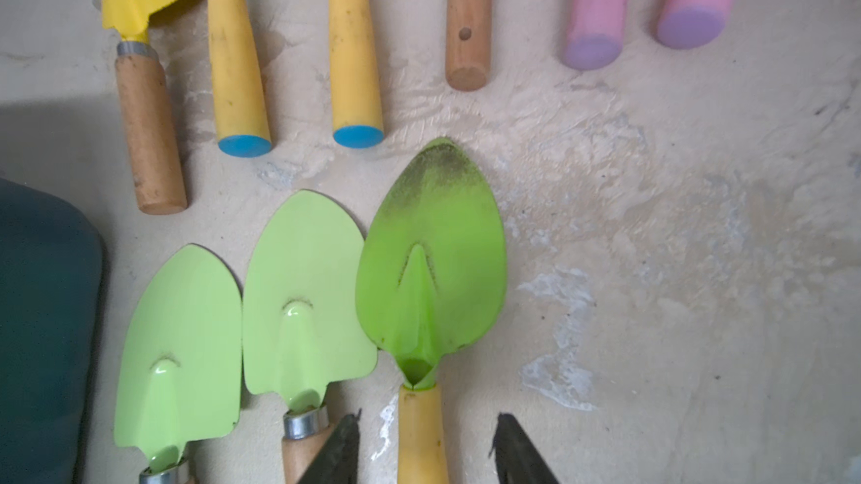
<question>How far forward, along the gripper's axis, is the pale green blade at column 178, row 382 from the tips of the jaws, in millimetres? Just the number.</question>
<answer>56</answer>
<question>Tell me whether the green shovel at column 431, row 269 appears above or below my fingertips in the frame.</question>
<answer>above</answer>
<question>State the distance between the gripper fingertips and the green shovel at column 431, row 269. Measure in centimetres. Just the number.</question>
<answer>6</answer>
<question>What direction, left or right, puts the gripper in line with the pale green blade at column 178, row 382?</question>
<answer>left</answer>
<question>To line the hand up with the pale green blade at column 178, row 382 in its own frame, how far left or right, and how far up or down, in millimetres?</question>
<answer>124 to the left, 39 down</answer>
